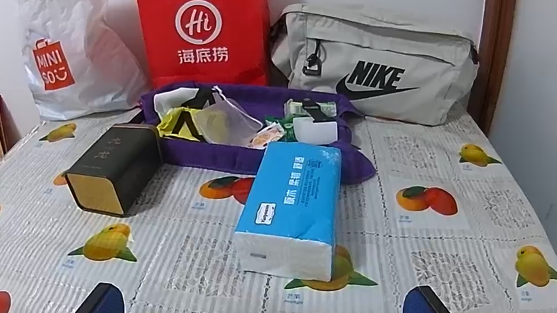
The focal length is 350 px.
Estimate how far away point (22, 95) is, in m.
0.78
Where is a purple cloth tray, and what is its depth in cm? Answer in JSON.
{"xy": [261, 101], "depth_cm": 61.1}
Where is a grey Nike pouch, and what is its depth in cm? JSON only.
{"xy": [402, 69], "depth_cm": 52.7}
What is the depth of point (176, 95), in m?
0.54
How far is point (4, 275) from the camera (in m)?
0.32
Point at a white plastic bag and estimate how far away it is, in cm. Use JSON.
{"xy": [79, 66], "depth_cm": 53.4}
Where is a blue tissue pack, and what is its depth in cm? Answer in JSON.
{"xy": [286, 224], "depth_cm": 30.6}
